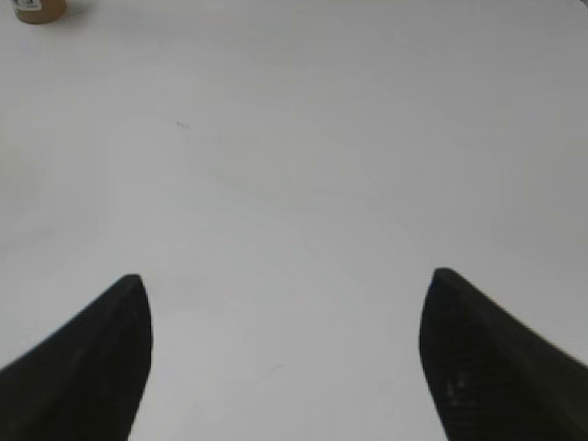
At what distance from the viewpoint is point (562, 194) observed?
0.409m

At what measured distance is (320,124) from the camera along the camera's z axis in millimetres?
446

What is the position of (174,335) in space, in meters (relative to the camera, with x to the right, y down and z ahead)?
(-0.075, 0.072, 0.332)

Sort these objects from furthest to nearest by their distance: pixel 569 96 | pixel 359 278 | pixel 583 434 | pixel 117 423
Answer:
1. pixel 569 96
2. pixel 359 278
3. pixel 117 423
4. pixel 583 434

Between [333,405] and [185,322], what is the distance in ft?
0.346

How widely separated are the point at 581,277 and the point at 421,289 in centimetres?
11.3

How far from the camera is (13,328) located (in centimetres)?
33.0

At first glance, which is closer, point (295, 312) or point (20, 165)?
point (295, 312)

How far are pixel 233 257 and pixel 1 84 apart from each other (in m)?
0.276

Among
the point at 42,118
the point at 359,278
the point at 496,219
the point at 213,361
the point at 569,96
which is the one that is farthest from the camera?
the point at 569,96

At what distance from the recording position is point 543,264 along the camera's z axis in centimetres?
37.2

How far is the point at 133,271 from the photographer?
35.7 cm

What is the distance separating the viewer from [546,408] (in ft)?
0.238

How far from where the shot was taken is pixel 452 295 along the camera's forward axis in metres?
0.107

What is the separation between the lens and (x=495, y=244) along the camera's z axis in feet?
1.247

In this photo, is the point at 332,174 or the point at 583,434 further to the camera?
the point at 332,174

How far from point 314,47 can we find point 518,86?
19.4 centimetres

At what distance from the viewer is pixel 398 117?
1.491 ft

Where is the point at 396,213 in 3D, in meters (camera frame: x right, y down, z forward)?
(0.078, -0.005, 0.394)

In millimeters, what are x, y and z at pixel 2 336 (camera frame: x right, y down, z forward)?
(-179, 71, 327)

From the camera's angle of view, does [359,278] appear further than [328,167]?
No

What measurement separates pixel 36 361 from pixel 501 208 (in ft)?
1.231

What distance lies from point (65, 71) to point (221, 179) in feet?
0.635
